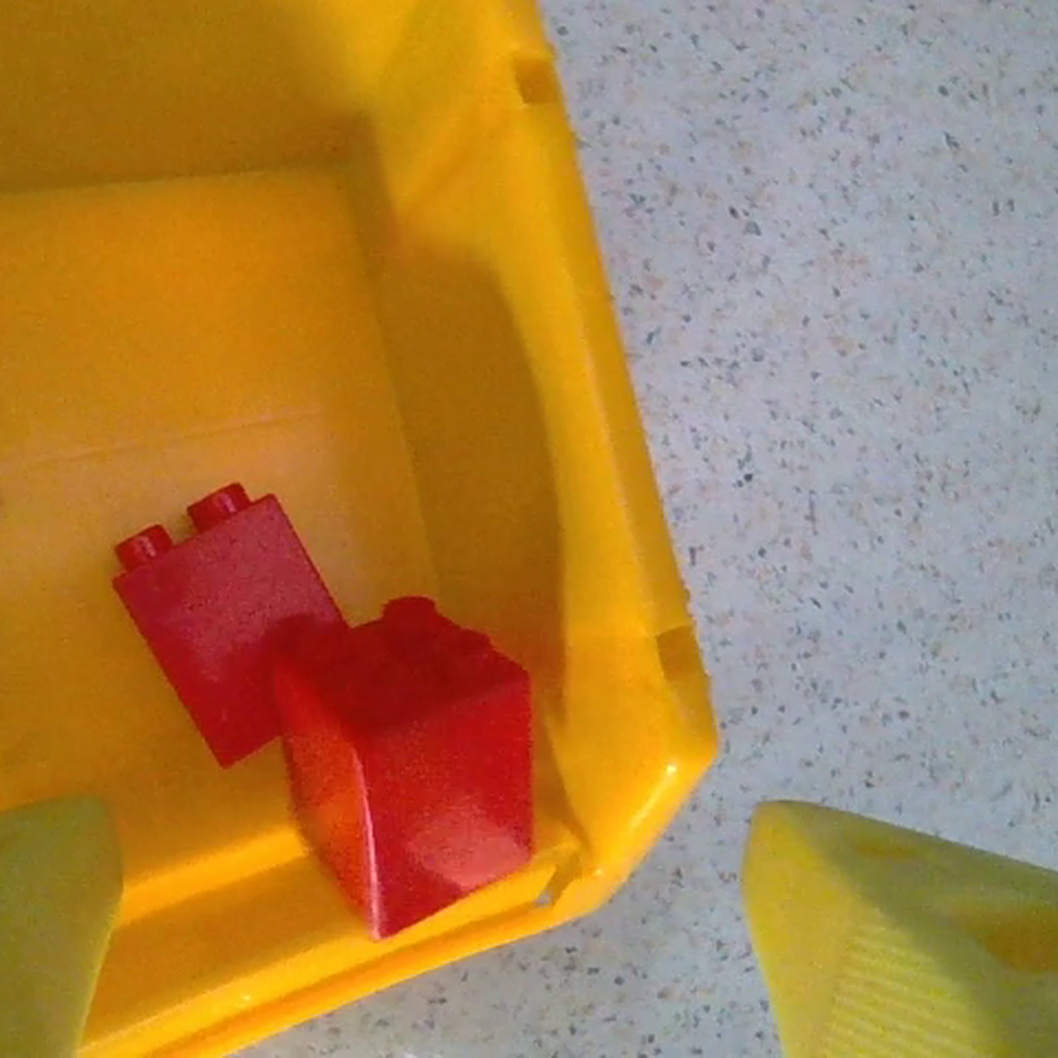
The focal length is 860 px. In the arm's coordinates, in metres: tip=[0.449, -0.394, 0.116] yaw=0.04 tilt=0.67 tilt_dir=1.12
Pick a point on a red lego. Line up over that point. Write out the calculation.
Red lego: pixel (404, 715)
Going straight down, the gripper lands at: (361, 794)
Offset right in the image ≈ 0.005 m
Offset up in the image ≈ 0.011 m
Image right, in the arm's axes = (cos(yaw), sin(yaw)) = (cos(0.04), sin(0.04)) = (0.999, 0.040)
Image up, in the arm's axes = (-sin(yaw), cos(yaw)) = (-0.040, 0.999)
Move = offset right × image right + offset up × image up = 0.005 × (0.999, 0.040) + 0.011 × (-0.040, 0.999) = (0.005, 0.011) m
Goal = tip + move = (0.449, -0.394) + (0.005, 0.011) = (0.454, -0.383) m
Distance to move = √(0.005² + 0.011²) = 0.012 m
Lined up before moving (within 0.02 m)? 0.012 < 0.02, so yes
